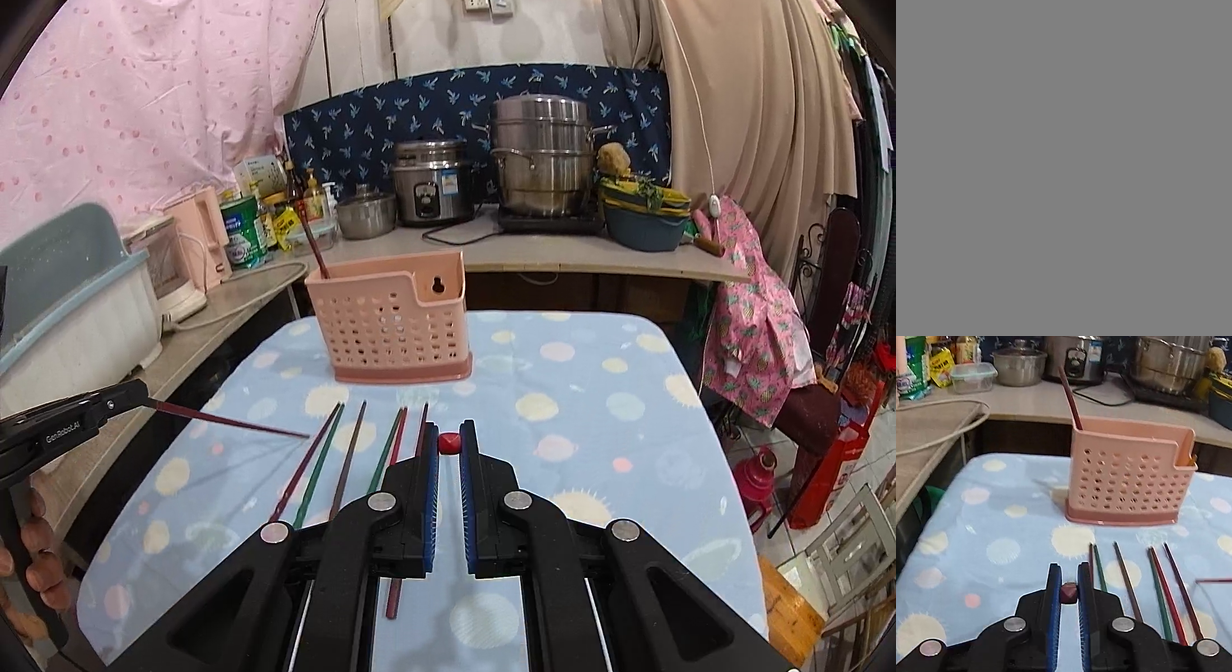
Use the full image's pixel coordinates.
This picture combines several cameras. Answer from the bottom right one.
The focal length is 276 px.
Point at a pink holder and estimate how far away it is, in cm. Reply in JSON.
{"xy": [1131, 472], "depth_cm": 36.5}
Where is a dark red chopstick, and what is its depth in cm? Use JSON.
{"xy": [1068, 594], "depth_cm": 11.8}
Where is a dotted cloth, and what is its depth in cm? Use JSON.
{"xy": [988, 548], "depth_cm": 35.6}
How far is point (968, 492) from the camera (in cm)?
44.7
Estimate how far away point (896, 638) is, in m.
0.232
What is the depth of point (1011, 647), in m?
0.068
